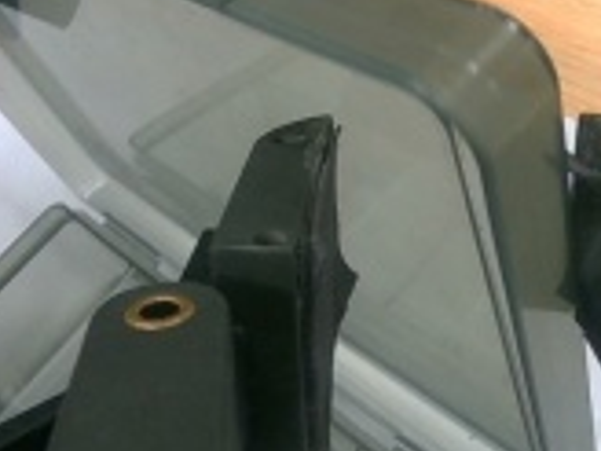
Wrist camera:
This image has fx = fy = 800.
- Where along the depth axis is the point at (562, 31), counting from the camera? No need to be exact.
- Roughly 31 cm.
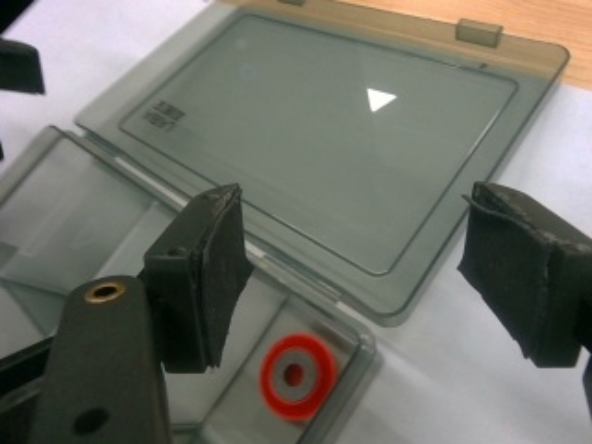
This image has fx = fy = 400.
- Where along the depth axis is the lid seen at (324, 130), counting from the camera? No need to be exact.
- Roughly 20 cm.
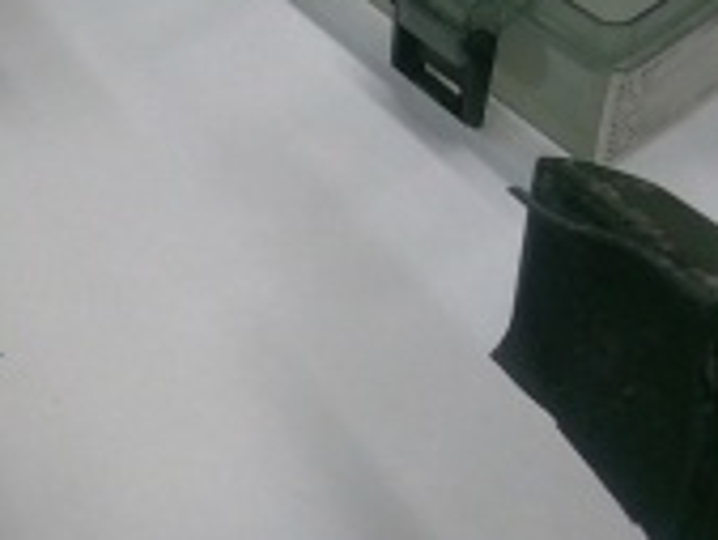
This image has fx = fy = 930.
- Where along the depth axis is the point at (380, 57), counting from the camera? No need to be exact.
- Roughly 23 cm.
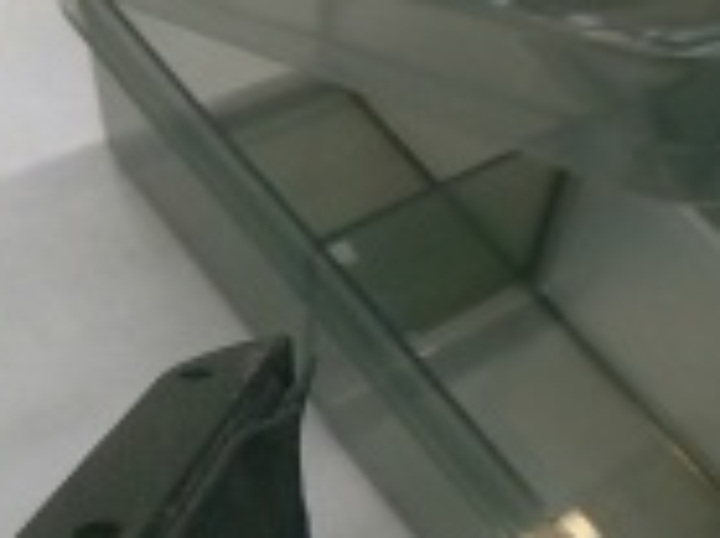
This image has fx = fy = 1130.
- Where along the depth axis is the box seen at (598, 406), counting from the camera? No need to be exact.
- Roughly 18 cm.
